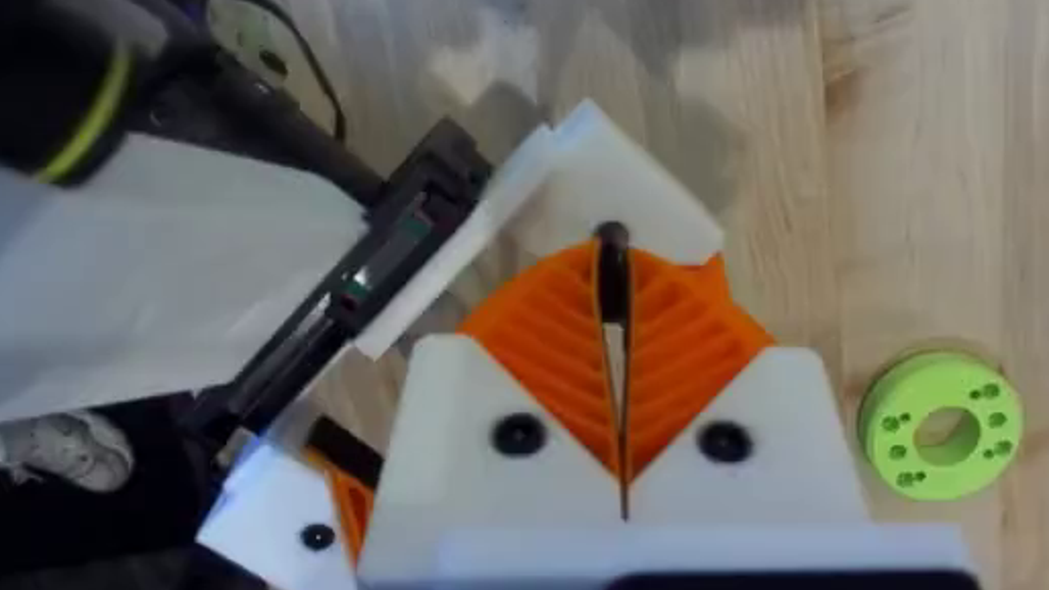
In reality, the lime-green disc is 9.0 cm wide.
